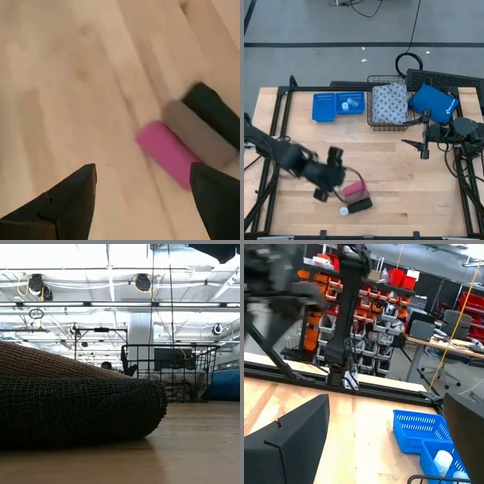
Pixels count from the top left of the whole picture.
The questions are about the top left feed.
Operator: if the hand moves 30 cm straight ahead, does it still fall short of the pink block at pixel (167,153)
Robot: nope
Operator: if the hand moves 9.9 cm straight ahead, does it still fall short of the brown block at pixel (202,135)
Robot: yep
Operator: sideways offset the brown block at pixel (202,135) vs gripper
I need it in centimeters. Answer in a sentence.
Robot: For the fingers to line up with the brown block at pixel (202,135), the hand should shift 8.8 cm to the right.
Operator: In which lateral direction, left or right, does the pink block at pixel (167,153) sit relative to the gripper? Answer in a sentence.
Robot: To center on the pink block at pixel (167,153), the arm must translate right.
